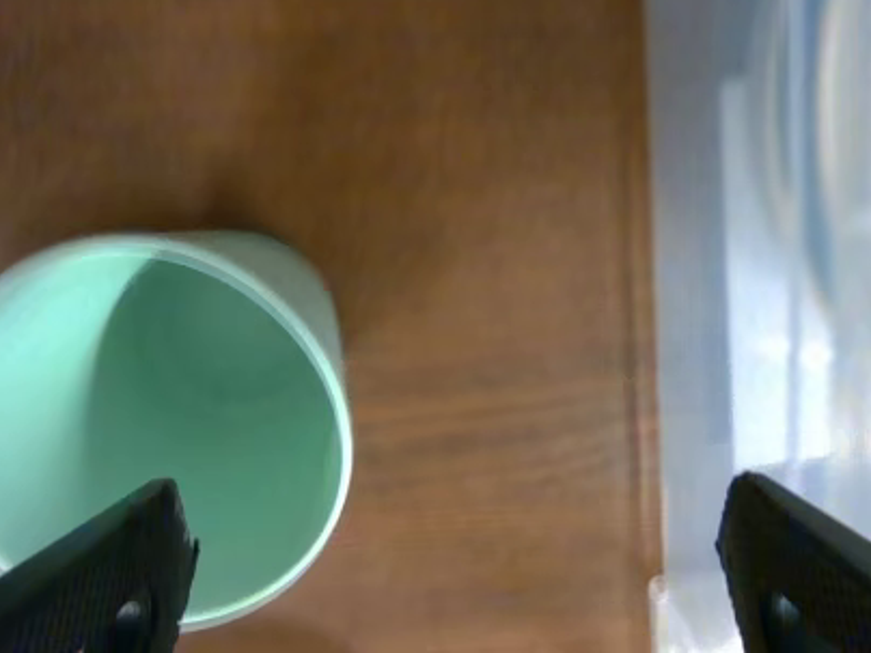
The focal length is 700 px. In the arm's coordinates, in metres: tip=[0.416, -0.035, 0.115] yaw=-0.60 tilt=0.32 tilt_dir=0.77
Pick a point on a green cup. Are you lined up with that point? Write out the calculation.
Green cup: pixel (139, 369)
Going straight down, the gripper lands at: (432, 318)
Error right in the picture ~ -0.084 m
Error up in the picture ~ -0.012 m
Picture right, in the arm's axes = (cos(yaw), sin(yaw)) = (cos(-0.60), sin(-0.60)) = (0.825, -0.565)
Picture up, in the arm's axes = (-sin(yaw), cos(yaw)) = (0.565, 0.825)
Move = error right * picture right + error up * picture up = -0.084 * (0.825, -0.565) + (-0.012) * (0.565, 0.825) = (-0.076, 0.038) m
Goal = tip + move = (0.416, -0.035) + (-0.076, 0.038) = (0.340, 0.003) m
Length of the move = sqrt((-0.076)**2 + 0.038**2) = 0.085 m
Lined up (within 0.02 m)? 0.085 >= 0.02, so no
